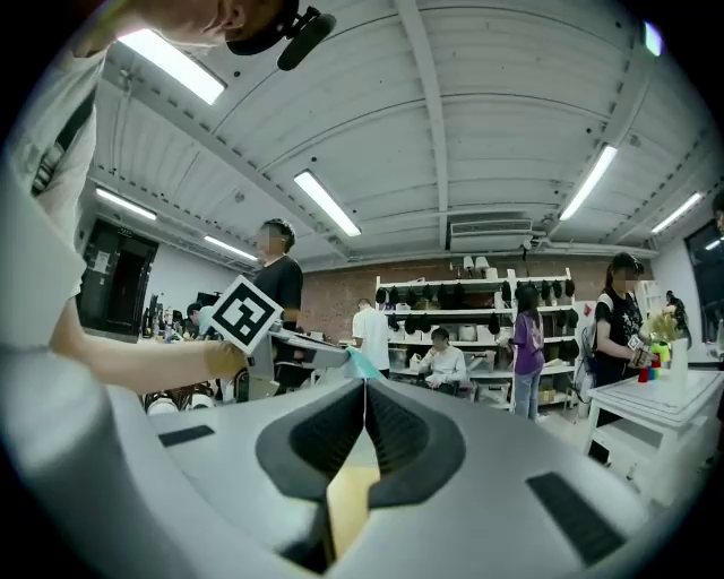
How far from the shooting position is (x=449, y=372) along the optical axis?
171.0 cm

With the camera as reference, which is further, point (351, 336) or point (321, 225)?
point (351, 336)

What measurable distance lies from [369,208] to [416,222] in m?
0.82

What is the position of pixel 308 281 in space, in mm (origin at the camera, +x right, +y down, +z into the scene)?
(-1444, -358, 4244)

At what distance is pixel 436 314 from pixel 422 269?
45.80 inches

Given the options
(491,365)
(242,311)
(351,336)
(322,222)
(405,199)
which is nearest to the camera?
(242,311)

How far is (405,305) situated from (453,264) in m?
1.06

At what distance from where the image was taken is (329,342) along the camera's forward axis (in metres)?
3.63

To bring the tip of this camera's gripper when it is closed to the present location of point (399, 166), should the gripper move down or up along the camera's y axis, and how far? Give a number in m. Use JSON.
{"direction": "up", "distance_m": 1.521}

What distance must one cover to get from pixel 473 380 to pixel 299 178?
319.1 centimetres

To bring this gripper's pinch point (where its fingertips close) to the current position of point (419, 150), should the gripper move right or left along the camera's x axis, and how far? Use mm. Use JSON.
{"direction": "right", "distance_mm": 578}

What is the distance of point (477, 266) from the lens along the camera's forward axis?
2217mm

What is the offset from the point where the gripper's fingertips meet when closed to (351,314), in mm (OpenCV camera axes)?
(-276, 368, 3464)

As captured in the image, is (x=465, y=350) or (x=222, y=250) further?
(x=222, y=250)

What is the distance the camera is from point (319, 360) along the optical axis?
0.715 ft

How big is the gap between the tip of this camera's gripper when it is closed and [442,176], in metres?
2.11

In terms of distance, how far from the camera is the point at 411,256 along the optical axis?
3.21 m

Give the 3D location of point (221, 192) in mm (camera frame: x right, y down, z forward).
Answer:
(-2184, -1559, 1913)

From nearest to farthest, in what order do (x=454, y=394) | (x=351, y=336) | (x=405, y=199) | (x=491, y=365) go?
1. (x=454, y=394)
2. (x=491, y=365)
3. (x=405, y=199)
4. (x=351, y=336)

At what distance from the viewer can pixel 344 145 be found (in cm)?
143.4

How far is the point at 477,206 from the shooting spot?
6.671 ft

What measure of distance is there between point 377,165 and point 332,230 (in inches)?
62.13

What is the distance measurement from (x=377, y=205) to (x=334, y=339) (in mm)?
2749

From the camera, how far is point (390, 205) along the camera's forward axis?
2327 mm

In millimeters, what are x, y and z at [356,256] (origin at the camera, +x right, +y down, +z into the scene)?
(-175, -876, 3783)

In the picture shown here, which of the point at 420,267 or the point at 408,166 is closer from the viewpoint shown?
the point at 408,166

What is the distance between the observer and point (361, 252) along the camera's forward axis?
12.421 feet
